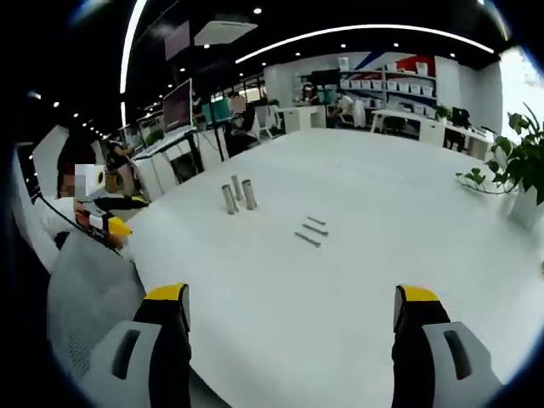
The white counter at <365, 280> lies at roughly twenty-one centimetres from the camera.
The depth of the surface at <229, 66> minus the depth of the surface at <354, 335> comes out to one hundred twenty-eight centimetres.
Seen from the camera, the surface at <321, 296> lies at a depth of twenty centimetres.
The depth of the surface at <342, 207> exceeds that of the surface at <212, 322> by seventeen centimetres.
